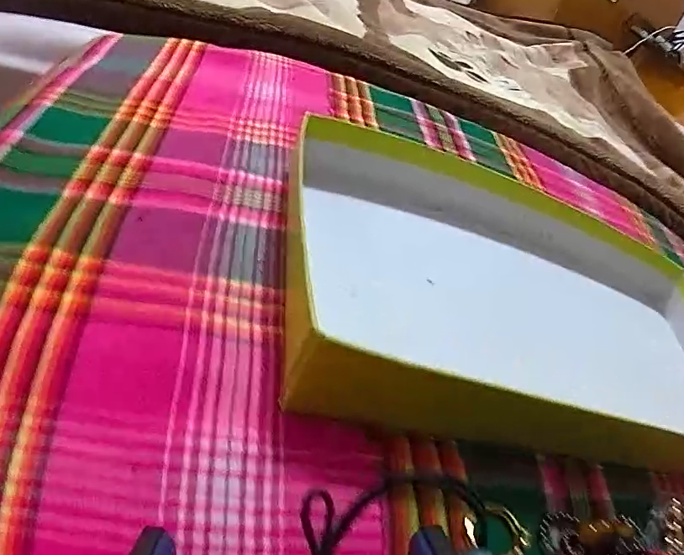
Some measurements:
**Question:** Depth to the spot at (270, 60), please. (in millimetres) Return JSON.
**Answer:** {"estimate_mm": 370}

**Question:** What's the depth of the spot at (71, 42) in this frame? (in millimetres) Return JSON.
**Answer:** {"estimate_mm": 415}

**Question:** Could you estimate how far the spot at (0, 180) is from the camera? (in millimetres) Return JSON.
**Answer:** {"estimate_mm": 184}

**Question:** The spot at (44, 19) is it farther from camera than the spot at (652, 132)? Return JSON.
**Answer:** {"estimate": false}

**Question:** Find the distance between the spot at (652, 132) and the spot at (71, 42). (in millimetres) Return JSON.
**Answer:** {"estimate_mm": 1326}

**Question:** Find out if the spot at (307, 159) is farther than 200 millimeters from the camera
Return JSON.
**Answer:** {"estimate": true}

